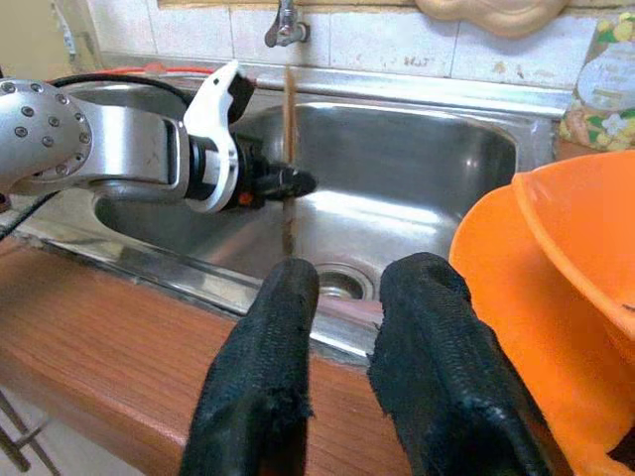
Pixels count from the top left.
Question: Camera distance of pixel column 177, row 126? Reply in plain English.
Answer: Along the camera's viewing axis, pixel column 177, row 126 is 278 mm out.

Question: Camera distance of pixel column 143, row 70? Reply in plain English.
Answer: Along the camera's viewing axis, pixel column 143, row 70 is 698 mm out.

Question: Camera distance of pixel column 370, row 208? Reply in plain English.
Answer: Along the camera's viewing axis, pixel column 370, row 208 is 572 mm out.

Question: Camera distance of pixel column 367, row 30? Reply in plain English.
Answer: Along the camera's viewing axis, pixel column 367, row 30 is 568 mm out.

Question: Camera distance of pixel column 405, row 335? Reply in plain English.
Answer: Along the camera's viewing axis, pixel column 405, row 335 is 76 mm out.

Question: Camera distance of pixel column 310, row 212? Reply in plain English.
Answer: Along the camera's viewing axis, pixel column 310, row 212 is 582 mm out.

